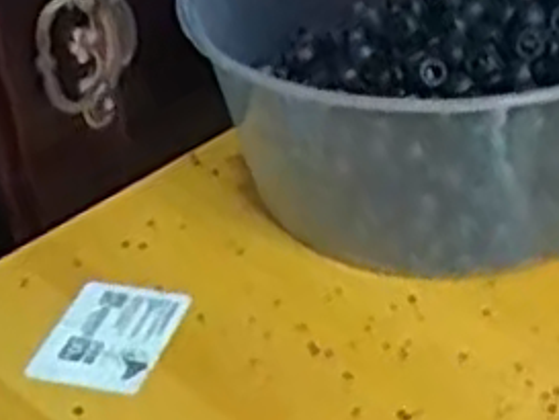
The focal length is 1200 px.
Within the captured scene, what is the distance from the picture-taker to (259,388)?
0.469 m

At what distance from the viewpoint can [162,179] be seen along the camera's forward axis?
59.5 centimetres

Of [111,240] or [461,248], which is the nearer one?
[461,248]

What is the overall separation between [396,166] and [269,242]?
7.7 cm

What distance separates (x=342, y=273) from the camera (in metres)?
0.514

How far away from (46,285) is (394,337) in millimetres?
156

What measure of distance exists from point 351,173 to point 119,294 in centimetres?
11.1

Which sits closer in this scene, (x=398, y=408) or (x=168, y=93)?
(x=398, y=408)

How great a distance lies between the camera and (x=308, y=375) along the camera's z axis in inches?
18.52

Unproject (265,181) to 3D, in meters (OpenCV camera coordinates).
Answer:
(-0.007, -0.013, 0.555)

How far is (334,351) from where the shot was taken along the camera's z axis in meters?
0.478

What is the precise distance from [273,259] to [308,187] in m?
0.035

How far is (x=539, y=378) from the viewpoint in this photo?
0.454 meters

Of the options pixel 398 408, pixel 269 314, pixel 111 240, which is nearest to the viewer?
pixel 398 408

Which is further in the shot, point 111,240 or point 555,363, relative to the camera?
point 111,240

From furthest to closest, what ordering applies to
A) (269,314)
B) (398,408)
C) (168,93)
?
(168,93) > (269,314) > (398,408)

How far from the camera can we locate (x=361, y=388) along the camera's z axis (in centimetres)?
46.0

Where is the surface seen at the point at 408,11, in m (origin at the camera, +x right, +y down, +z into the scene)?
(0.061, -0.094, 0.561)

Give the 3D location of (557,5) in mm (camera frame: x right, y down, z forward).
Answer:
(122, -90, 519)

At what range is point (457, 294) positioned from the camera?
0.495m

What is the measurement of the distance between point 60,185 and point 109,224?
154mm

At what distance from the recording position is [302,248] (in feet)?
1.729

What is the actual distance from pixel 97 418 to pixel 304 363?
0.082 m
